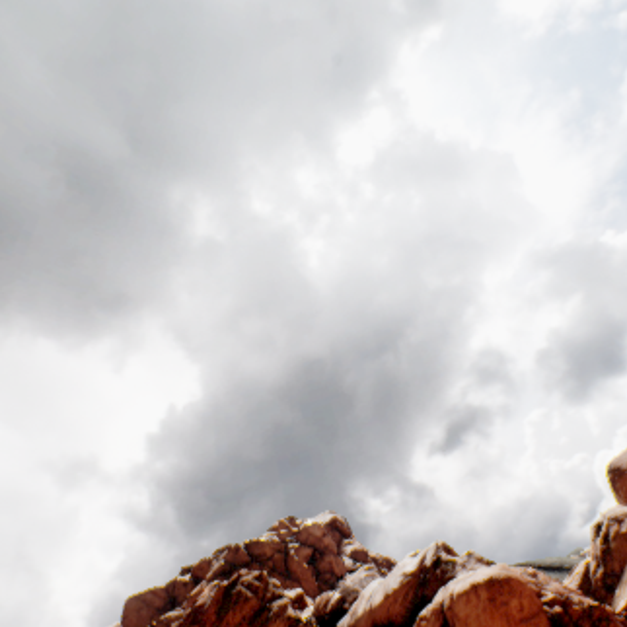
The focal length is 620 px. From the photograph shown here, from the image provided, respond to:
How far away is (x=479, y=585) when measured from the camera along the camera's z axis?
29.7m

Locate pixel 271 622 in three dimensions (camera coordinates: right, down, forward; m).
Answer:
(-2.62, 20.33, 43.65)

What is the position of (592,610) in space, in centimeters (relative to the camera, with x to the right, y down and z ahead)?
(1263, 1309, 2868)

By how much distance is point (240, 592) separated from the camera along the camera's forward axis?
4711 cm

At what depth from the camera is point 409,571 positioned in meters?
36.6

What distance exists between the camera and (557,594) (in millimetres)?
32027

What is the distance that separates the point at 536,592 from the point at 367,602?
998cm

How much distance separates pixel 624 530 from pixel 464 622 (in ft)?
143

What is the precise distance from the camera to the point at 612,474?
71001mm

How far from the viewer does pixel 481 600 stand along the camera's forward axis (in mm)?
29349

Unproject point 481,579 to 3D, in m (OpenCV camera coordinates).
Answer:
(7.98, 12.17, 29.91)

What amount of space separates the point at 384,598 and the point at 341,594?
10.1 m

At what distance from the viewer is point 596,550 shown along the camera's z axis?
68059 mm

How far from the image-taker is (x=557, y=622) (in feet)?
95.1

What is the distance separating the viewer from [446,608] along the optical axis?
31046mm
